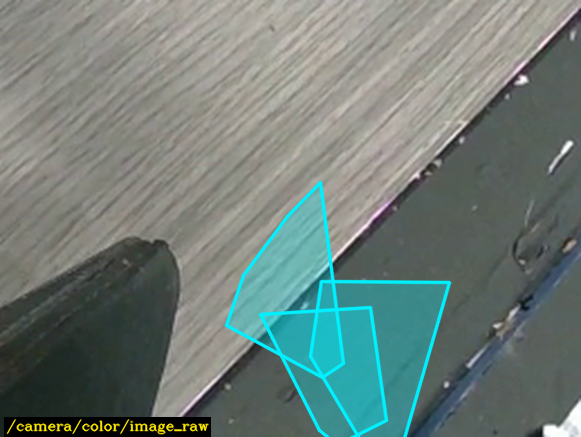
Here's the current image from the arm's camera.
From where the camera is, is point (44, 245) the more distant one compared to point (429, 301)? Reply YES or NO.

NO

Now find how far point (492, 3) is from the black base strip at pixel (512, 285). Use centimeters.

8.4 cm

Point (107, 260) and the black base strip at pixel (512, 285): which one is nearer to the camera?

point (107, 260)

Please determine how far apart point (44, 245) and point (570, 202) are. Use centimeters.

15.5 cm

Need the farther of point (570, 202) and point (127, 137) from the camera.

point (570, 202)

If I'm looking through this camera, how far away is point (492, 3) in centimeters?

23.2 cm

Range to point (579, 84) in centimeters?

25.6 cm

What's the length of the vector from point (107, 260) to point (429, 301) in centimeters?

12.7 cm

